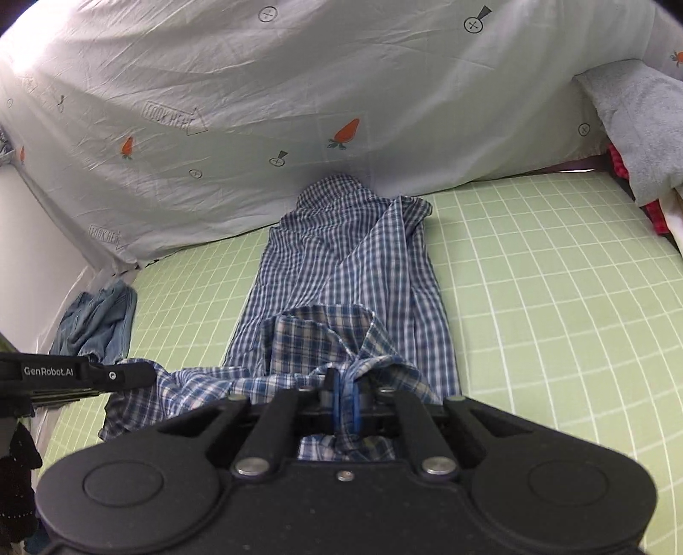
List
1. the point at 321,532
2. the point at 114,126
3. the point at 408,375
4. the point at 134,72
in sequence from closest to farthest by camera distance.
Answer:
the point at 321,532 → the point at 408,375 → the point at 134,72 → the point at 114,126

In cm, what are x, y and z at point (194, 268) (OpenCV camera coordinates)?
(-32.8, -5.8, 61.5)

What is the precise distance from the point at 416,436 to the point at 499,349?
26.2 cm

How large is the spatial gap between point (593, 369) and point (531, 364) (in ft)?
0.227

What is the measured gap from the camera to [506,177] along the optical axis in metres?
0.512

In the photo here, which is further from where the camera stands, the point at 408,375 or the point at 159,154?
the point at 159,154

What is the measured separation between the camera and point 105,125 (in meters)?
0.434

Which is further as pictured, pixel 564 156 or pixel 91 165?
pixel 91 165

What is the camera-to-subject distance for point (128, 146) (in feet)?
1.616

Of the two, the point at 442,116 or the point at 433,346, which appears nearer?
the point at 433,346

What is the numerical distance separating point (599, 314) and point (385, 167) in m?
0.403

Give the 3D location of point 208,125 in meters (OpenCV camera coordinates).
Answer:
(-0.242, -0.291, 0.450)

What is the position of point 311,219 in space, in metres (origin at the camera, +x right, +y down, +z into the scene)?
(-0.065, -0.129, 0.525)

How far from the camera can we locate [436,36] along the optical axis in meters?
0.316

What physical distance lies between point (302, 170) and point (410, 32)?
308 millimetres

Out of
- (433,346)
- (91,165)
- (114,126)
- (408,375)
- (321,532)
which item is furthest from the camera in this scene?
(91,165)

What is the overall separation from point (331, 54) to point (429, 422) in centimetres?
46.7

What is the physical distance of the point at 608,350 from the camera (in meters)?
0.242

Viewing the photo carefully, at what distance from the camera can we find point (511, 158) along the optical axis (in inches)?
18.42

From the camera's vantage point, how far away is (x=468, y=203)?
48.3 cm

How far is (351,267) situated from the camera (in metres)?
0.374

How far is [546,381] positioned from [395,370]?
0.677 ft

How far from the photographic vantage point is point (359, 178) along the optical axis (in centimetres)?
54.3
